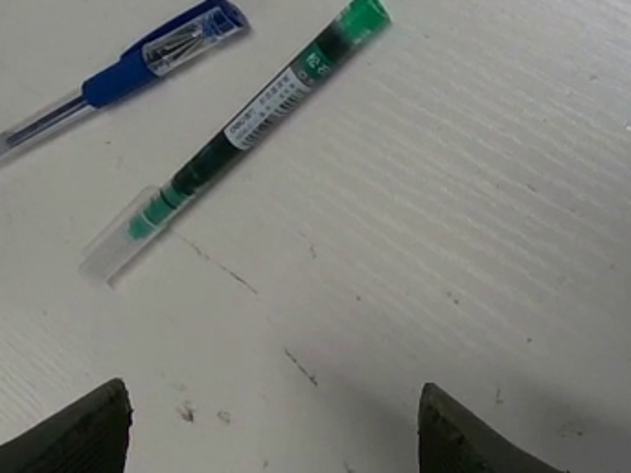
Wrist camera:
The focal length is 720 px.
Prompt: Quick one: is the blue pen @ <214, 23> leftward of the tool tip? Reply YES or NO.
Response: YES

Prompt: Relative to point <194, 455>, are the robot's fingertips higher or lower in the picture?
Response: higher

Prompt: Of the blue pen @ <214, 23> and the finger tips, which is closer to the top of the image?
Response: the blue pen @ <214, 23>

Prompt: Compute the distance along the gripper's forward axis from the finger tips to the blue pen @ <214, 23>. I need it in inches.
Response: approximately 4.8 inches

